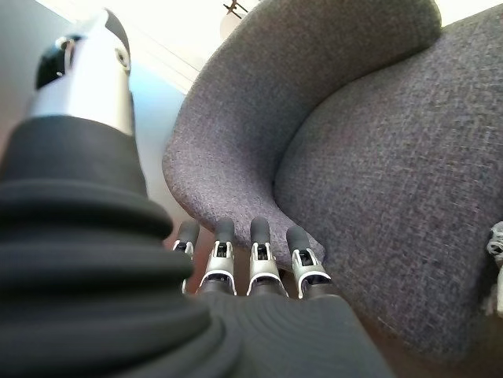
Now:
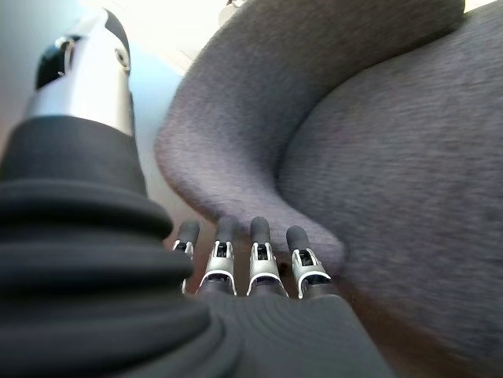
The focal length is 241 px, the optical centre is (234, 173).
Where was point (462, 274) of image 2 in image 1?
[411, 275]
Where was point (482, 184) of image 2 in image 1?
[433, 197]
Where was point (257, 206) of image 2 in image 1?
[251, 215]
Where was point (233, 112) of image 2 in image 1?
[231, 125]
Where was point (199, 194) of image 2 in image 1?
[200, 207]
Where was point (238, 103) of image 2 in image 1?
[236, 117]
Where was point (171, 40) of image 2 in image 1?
[178, 52]
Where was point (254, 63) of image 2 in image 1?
[249, 80]
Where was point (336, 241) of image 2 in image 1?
[317, 245]
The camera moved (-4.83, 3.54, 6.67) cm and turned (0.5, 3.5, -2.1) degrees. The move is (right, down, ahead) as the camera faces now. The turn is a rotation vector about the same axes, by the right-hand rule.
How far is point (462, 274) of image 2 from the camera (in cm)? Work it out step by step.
Same point in image 1: (411, 275)
Lens distortion: too large to triangulate
Depth by eye ~ 29.2 cm
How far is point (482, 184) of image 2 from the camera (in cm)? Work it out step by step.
Same point in image 1: (433, 197)
Lens distortion: too large to triangulate
Depth by eye ~ 31.8 cm
